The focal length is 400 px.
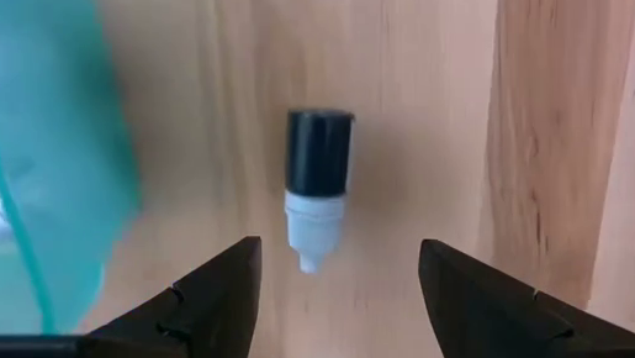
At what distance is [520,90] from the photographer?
0.422 feet

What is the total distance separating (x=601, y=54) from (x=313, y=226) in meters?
0.107

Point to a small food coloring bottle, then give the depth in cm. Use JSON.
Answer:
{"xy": [318, 187], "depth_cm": 11.3}

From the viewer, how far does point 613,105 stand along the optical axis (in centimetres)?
13.2

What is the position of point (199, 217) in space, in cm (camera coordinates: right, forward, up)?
(-3.8, 12.7, -1.2)

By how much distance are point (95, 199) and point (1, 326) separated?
0.062 meters

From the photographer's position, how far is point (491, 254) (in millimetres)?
138

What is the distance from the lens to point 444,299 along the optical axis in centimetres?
9.0

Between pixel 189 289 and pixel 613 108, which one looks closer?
pixel 189 289

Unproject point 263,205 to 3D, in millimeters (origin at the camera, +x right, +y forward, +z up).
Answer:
(-17, 128, -9)

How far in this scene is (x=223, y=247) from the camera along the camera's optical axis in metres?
0.129

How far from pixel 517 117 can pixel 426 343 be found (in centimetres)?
8.4

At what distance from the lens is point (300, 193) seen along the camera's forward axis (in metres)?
0.114

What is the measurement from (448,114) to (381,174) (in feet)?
0.093

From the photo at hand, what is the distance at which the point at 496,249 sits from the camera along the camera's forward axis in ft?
0.453

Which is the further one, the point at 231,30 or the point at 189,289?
the point at 231,30

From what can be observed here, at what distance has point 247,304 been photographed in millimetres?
87

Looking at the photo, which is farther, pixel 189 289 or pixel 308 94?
pixel 308 94
